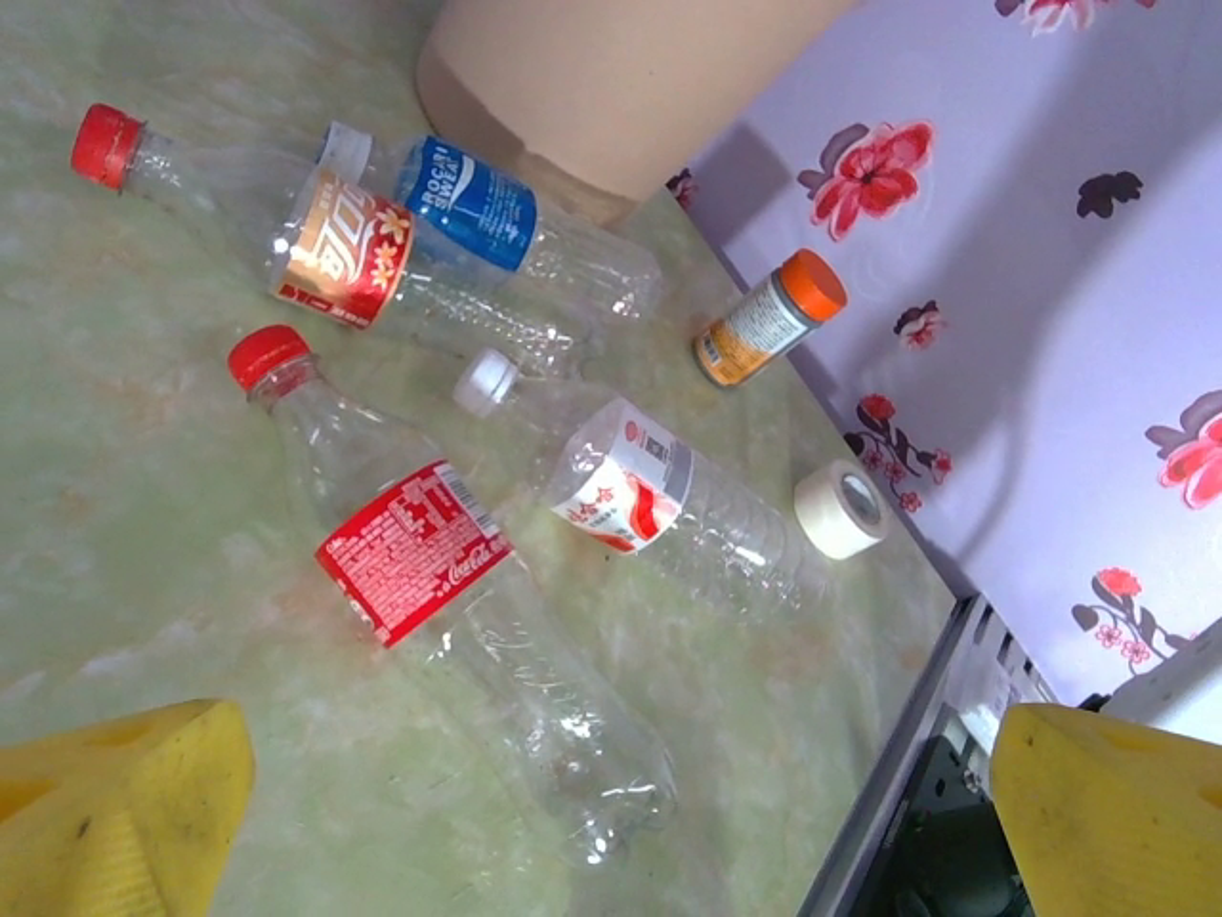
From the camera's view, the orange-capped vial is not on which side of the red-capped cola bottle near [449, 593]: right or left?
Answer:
left
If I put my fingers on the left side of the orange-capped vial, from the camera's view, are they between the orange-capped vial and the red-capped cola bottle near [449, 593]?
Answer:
yes
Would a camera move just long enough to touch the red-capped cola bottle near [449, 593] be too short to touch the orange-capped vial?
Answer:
yes
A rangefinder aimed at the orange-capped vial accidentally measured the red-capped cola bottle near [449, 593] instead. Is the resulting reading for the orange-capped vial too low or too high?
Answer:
too low
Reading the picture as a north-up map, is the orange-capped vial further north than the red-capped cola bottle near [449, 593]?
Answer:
yes
